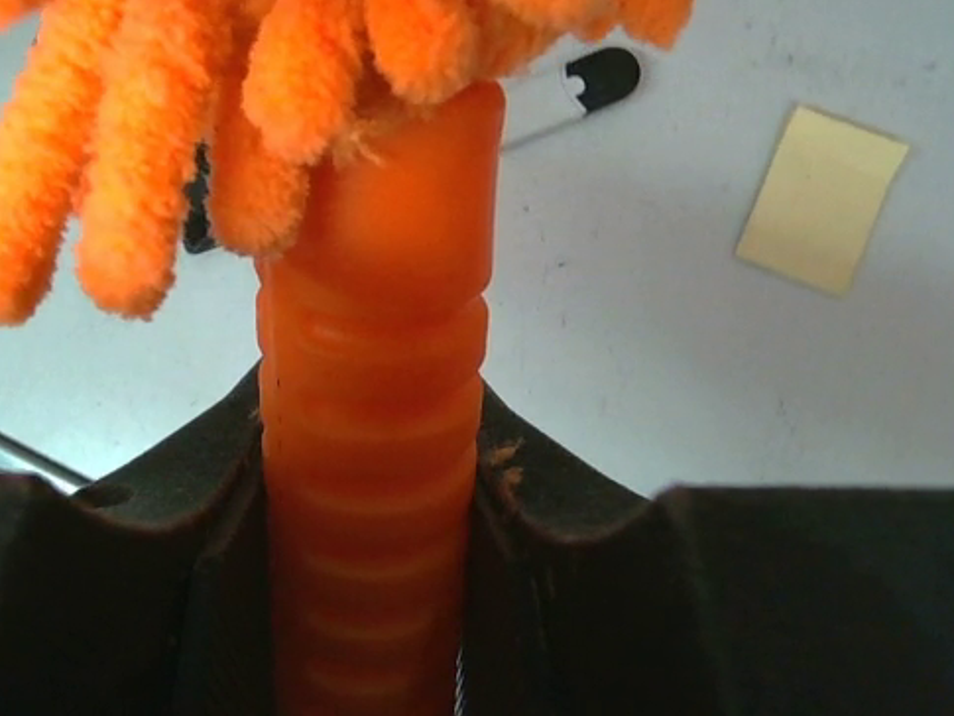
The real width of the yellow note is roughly 5.2 centimeters.
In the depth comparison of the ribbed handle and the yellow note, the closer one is the ribbed handle.
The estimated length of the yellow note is 8.0 centimeters.
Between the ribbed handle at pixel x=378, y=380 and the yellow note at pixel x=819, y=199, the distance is 35.0 centimeters.
